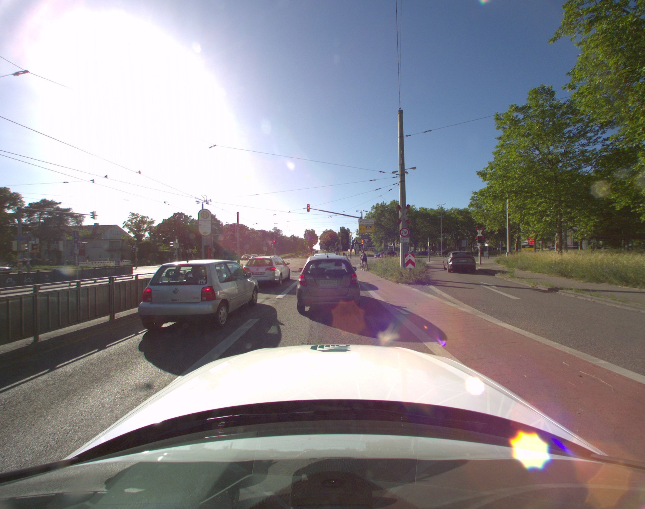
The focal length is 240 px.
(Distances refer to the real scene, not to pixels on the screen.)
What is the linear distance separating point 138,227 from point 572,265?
262 ft

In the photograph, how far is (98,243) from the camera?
64755 mm

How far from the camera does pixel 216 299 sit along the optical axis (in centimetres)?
492

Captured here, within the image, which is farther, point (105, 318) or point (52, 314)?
point (105, 318)

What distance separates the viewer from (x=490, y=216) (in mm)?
46010

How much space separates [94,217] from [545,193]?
45636 millimetres

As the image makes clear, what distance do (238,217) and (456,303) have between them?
12131mm

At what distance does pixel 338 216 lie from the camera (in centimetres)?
2552

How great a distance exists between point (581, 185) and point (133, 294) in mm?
27562

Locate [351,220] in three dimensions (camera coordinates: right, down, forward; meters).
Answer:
(3.13, -4.07, 30.09)

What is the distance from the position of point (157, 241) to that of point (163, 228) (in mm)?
3916

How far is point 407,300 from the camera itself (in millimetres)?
7732

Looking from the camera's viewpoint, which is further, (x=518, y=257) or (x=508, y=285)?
(x=518, y=257)

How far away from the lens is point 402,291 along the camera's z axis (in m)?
9.68

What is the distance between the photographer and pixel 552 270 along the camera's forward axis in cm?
1318

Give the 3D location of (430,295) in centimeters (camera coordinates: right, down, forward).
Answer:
(373, 151, 867)

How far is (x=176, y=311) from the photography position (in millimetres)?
4708

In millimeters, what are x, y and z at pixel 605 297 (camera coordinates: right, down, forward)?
(8699, 1366, 7538)

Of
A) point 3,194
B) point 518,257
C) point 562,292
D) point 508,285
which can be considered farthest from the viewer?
point 3,194

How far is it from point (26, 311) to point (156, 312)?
182cm

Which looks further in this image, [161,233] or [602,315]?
[161,233]

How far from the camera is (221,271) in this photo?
5805mm

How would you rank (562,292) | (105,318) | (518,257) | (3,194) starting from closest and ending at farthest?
(105,318) → (562,292) → (518,257) → (3,194)
